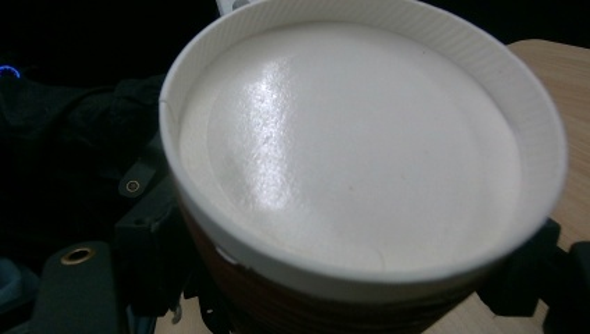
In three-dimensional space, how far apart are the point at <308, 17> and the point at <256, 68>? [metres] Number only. 0.026
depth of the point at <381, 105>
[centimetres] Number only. 8.3
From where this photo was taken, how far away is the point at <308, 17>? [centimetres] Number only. 9.5
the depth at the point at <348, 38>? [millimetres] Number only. 94
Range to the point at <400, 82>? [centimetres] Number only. 8.7
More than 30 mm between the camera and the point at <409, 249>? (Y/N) Y.
